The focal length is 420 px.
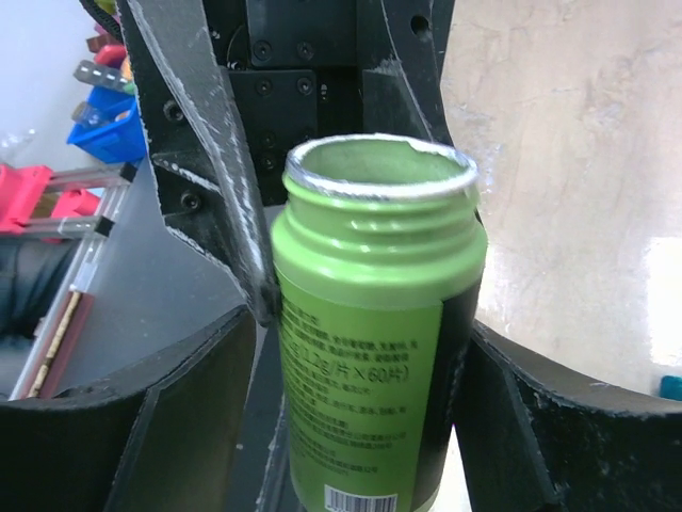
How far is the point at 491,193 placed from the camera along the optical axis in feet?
1.377

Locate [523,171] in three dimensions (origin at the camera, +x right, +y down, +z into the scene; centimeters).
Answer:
(17.2, -9.0, 41.3)

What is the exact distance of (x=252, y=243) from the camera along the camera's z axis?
94 mm

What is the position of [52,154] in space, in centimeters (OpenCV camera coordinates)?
(-70.1, -25.6, 97.9)

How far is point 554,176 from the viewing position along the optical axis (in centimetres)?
39.6

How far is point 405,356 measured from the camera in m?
0.086

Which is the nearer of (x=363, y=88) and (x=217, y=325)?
(x=217, y=325)

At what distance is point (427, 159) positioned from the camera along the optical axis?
100mm

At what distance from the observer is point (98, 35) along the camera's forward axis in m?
0.784

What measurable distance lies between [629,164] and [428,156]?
1.173 feet

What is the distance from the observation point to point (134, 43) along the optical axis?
0.125 meters

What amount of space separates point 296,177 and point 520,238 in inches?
13.82

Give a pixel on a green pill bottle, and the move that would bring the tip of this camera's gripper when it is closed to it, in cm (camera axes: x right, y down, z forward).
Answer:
[373, 353], offset (0.6, 0.1, -6.4)

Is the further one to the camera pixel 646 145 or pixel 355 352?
pixel 646 145

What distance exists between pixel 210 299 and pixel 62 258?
436mm

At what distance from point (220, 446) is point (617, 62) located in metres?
0.492

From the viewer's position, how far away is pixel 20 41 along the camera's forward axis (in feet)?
4.143

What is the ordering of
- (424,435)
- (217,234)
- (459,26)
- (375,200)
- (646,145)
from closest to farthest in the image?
1. (375,200)
2. (424,435)
3. (217,234)
4. (646,145)
5. (459,26)
